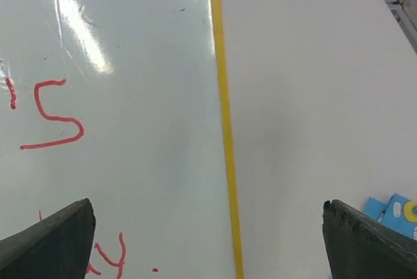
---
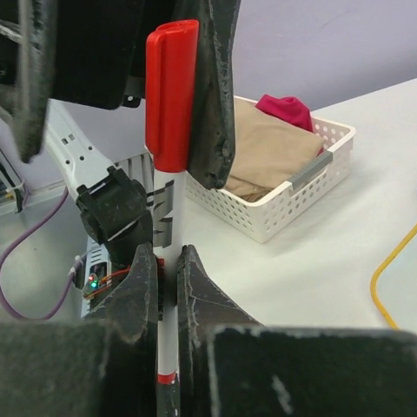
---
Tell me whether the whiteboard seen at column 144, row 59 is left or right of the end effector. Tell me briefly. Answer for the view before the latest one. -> The whiteboard seen at column 144, row 59? left.
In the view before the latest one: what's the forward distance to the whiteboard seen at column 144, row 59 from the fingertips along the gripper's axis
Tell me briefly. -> 12.9cm more.
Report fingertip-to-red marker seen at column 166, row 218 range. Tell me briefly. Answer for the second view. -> Estimated at 3.2cm.
